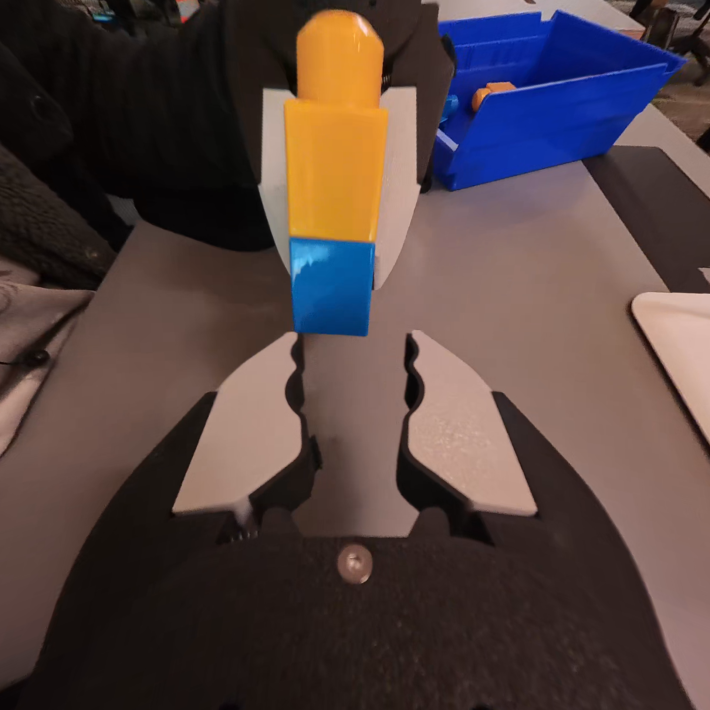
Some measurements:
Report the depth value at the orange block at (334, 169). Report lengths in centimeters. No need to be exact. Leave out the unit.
10
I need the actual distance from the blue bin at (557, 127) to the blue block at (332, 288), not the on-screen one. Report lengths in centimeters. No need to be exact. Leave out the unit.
41
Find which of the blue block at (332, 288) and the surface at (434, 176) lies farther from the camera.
surface at (434, 176)
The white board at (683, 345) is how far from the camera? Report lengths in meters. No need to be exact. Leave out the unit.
0.26
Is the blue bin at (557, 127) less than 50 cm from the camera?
yep
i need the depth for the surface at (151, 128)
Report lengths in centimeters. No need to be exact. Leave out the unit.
25
